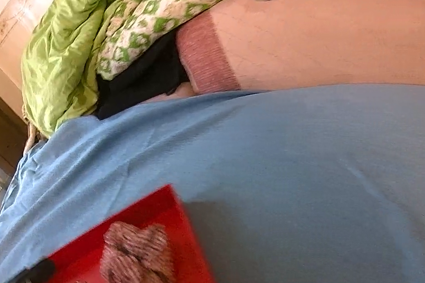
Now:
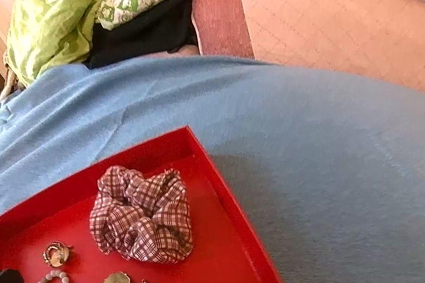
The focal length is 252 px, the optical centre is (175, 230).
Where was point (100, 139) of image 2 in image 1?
[111, 192]
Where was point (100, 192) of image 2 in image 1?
[106, 244]
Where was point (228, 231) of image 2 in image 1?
[203, 270]
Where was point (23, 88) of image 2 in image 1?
[45, 139]
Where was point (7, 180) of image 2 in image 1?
[41, 230]
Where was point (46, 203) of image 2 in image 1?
[71, 253]
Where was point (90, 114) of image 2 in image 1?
[102, 167]
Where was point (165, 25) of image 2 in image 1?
[159, 69]
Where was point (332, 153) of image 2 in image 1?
[301, 185]
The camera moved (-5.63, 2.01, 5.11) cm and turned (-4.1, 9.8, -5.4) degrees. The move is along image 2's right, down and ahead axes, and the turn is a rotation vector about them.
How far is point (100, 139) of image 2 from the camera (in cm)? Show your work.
Same point in image 1: (111, 192)
Lens distortion: too large to triangulate
Depth by eye ~ 29.9 cm
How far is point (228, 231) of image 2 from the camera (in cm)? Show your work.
Same point in image 1: (203, 270)
Lens distortion: small
With the camera's turn undone = (203, 270) rotated by (4.1, -9.8, 5.4) degrees = (157, 252)
Disparity in x = 157 - 228 = -71 px
Pixels from centre = 157 - 175 = -18 px
Depth = (focal length * move right - pixels from centre * move ahead) / disparity = (252 * (-5.63) - (-18) * 5.11) / (-71) = (-1418.76 - (-91.98)) / (-71) = -1326.78 / (-71) = 18.7 cm
